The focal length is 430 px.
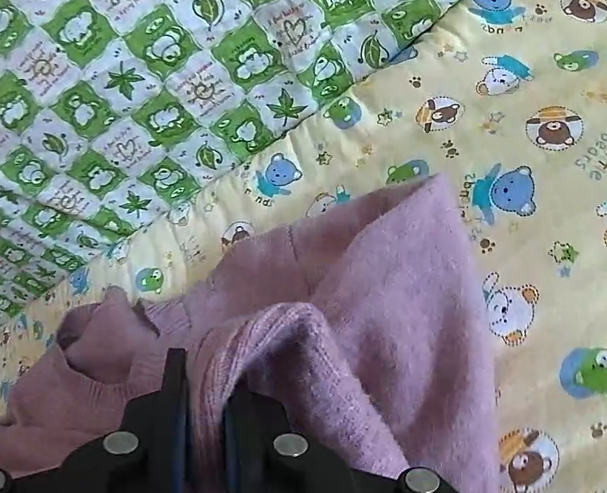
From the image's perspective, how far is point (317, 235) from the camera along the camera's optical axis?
24.4 centimetres

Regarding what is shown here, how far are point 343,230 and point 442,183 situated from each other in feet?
0.20

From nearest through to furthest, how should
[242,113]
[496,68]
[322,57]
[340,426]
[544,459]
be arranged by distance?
[340,426], [544,459], [496,68], [322,57], [242,113]

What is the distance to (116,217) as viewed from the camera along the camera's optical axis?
36.7cm

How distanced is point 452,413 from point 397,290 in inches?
2.27

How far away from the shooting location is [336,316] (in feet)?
0.61

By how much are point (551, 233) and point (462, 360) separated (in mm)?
73

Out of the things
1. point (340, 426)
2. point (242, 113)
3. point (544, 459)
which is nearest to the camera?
point (340, 426)

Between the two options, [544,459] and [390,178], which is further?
[390,178]

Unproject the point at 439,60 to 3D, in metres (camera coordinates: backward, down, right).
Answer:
(-0.251, -0.116, 0.093)

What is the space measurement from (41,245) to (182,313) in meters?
0.20

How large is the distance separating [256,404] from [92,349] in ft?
0.87

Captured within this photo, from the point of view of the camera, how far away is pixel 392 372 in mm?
174

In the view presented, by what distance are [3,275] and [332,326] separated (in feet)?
1.39

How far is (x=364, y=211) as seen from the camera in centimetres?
23.0

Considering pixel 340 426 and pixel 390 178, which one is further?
pixel 390 178

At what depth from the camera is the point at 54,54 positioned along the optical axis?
0.24 m

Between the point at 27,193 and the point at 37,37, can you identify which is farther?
the point at 27,193

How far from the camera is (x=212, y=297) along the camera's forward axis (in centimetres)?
27.8

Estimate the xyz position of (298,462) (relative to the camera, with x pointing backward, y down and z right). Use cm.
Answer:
(-7.7, 4.2, 0.1)

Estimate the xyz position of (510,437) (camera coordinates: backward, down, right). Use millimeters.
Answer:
(-163, 81, 97)

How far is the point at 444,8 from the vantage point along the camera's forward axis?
0.794 feet

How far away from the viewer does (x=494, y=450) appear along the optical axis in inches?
5.91
